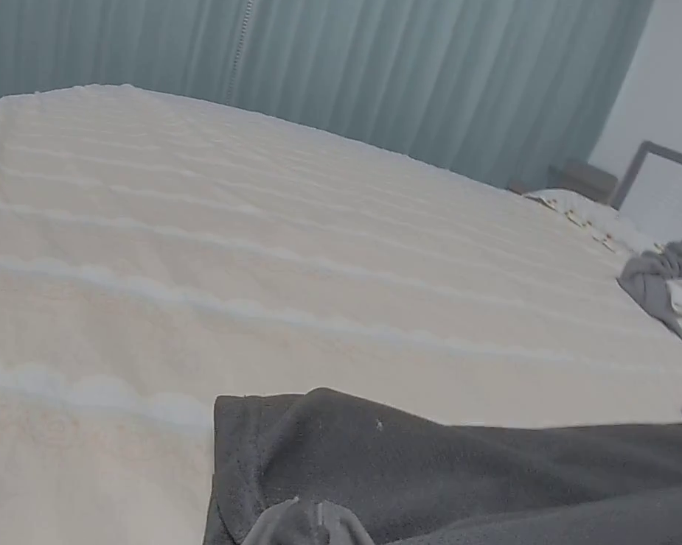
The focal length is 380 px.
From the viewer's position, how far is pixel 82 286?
0.173 m

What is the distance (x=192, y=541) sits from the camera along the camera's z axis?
9.2 centimetres

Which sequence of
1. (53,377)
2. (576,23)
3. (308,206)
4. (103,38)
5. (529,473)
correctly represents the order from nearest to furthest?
(53,377) → (529,473) → (308,206) → (103,38) → (576,23)

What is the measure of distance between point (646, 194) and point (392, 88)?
1.175m

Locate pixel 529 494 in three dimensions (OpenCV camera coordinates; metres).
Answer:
(0.084, 0.094, 0.141)

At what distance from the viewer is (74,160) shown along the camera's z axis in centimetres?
33.3

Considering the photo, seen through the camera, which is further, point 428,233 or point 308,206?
point 428,233

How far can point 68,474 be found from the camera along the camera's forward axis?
0.093 meters

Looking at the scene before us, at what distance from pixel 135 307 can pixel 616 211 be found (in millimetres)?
1940

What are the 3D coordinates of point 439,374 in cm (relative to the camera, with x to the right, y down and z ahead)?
(5.7, 5.8, 21.4)

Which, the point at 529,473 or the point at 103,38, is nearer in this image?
the point at 529,473

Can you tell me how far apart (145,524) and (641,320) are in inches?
27.10

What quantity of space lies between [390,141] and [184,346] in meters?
1.578

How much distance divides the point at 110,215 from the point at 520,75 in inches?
72.52

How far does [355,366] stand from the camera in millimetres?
196

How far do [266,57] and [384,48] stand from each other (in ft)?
1.521

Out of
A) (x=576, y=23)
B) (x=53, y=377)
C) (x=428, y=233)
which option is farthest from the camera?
(x=576, y=23)

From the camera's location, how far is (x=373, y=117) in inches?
60.77

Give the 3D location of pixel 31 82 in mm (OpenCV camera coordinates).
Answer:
(-1243, -825, 1207)

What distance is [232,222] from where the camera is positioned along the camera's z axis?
11.93 inches

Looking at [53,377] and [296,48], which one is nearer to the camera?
[53,377]

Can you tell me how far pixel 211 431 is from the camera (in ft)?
0.431

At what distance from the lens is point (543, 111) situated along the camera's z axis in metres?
1.665
